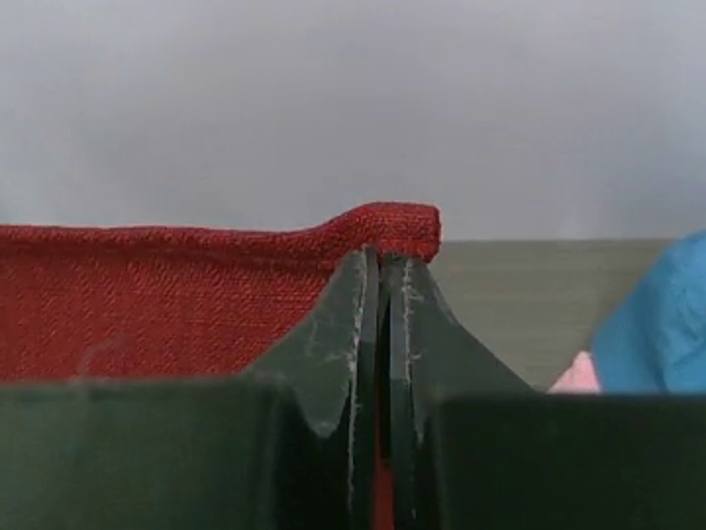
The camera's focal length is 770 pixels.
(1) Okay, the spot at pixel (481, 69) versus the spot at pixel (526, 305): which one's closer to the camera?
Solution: It's the spot at pixel (481, 69).
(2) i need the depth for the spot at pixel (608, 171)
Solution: Somewhere near 670 millimeters.
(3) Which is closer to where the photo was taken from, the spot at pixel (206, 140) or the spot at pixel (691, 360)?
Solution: The spot at pixel (691, 360), by the look of it.
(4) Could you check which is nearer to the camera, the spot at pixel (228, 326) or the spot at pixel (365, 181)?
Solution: The spot at pixel (228, 326) is nearer the lens.
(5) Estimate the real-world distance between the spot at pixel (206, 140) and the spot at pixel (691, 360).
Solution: 461 millimeters
